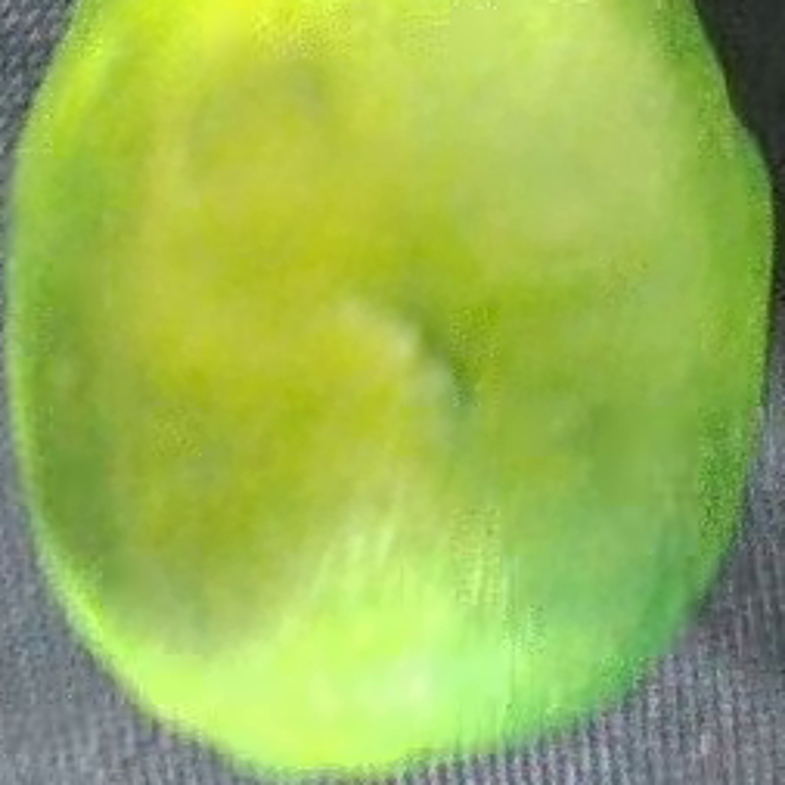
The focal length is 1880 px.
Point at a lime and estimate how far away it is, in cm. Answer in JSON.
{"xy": [392, 271], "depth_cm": 12.9}
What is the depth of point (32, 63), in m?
0.175
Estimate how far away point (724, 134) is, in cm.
14.0
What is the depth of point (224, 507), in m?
0.132
